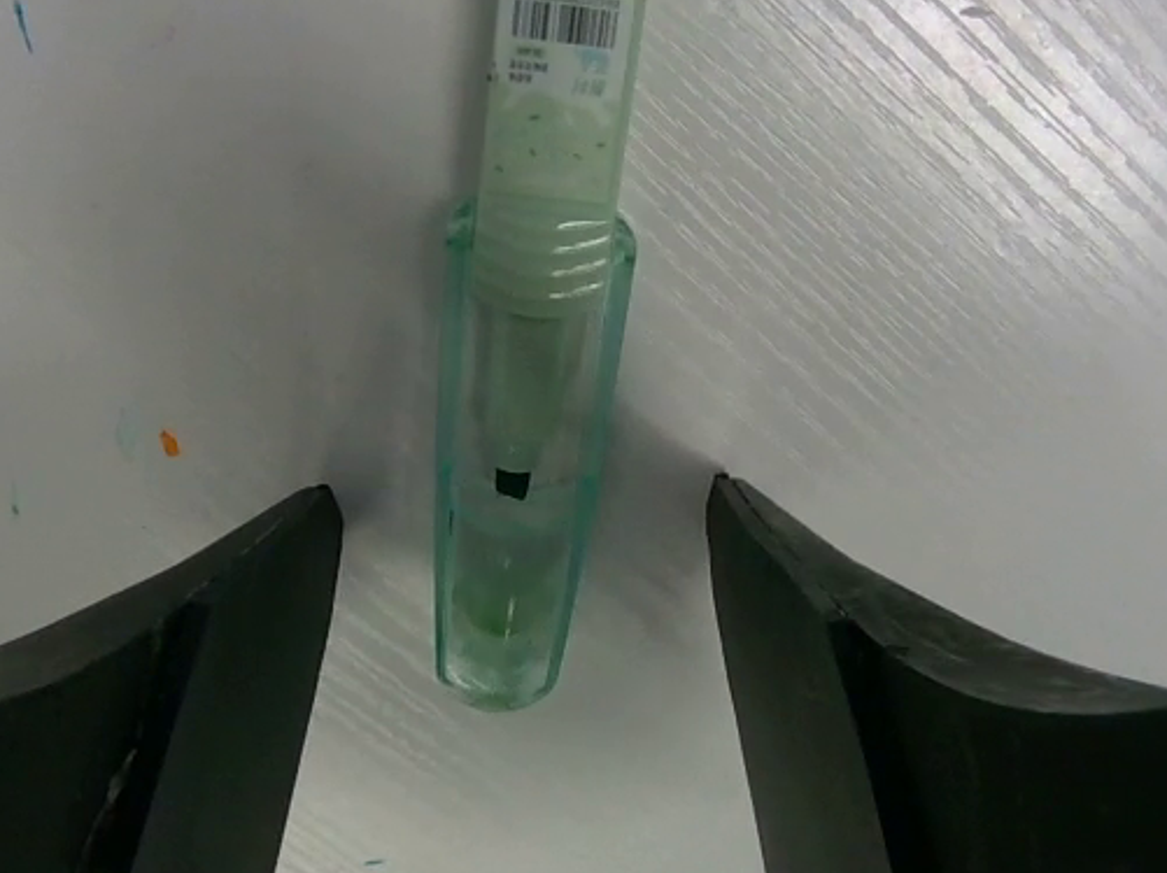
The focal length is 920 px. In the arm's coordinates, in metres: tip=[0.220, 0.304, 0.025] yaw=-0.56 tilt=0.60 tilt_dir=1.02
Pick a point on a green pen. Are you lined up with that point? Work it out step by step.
Green pen: pixel (541, 250)
Going straight down, the gripper lands at: (522, 503)
Error right in the picture ≈ 0.004 m
Error up in the picture ≈ 0.041 m
Picture right, in the arm's axes = (cos(yaw), sin(yaw)) = (cos(-0.56), sin(-0.56)) = (0.847, -0.531)
Picture up, in the arm's axes = (-sin(yaw), cos(yaw)) = (0.531, 0.847)
Move = error right × picture right + error up × picture up = 0.004 × (0.847, -0.531) + 0.041 × (0.531, 0.847) = (0.025, 0.033) m
Goal = tip + move = (0.220, 0.304) + (0.025, 0.033) = (0.245, 0.337) m
Distance to move = √(0.025² + 0.033²) = 0.041 m
Lined up (within 0.02 m)? 0.041 ≥ 0.02, so no
